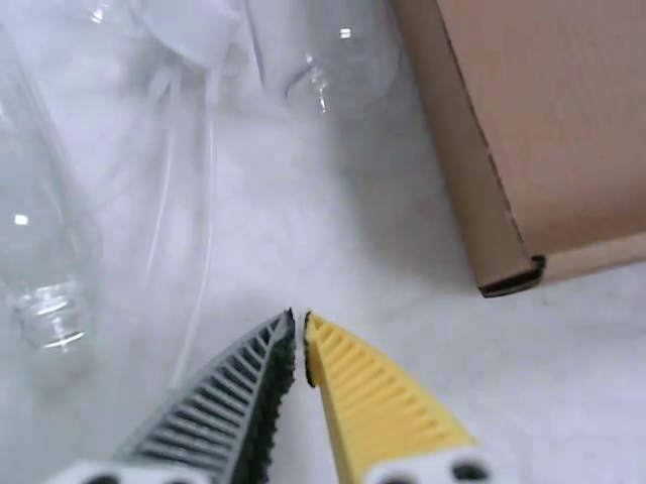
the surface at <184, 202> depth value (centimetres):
16
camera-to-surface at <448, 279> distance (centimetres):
15
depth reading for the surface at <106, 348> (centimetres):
16
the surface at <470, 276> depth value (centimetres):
15
